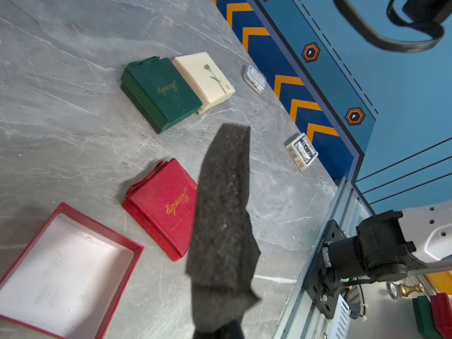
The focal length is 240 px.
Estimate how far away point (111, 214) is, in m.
0.253
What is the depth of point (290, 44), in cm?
64.6
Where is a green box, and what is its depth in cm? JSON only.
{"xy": [161, 94], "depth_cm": 32.2}
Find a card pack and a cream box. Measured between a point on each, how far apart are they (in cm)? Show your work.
Card pack: at (301, 150), depth ≈ 54.3 cm
Cream box: at (205, 78), depth ≈ 39.5 cm
Offset across the image ≈ 23.5 cm
Depth offset = 54.3 - 39.5 = 14.8 cm
Distance = sqrt(offset across the image^2 + depth offset^2) = sqrt(23.5^2 + 14.8^2) = 27.8 cm
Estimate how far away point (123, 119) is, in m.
0.311
